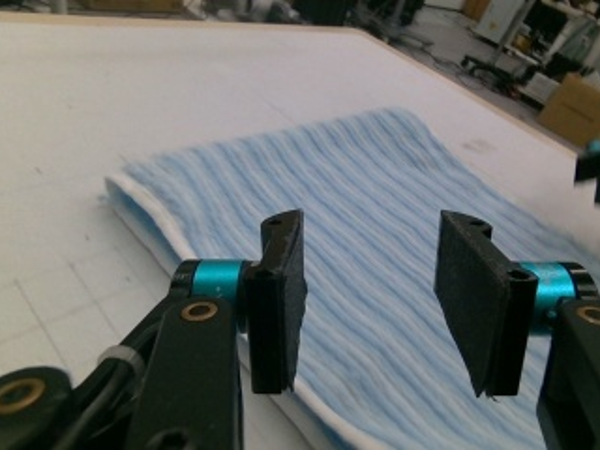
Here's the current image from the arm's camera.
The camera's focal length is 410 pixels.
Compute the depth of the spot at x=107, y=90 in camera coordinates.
Roughly 30.5 centimetres.
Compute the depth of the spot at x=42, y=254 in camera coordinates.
Roughly 18.7 centimetres.
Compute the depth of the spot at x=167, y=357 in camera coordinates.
Roughly 5.9 centimetres.
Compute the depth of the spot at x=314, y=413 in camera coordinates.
Roughly 16.1 centimetres.
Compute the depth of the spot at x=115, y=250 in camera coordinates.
Roughly 19.9 centimetres.
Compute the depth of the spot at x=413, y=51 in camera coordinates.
Roughly 330.0 centimetres.
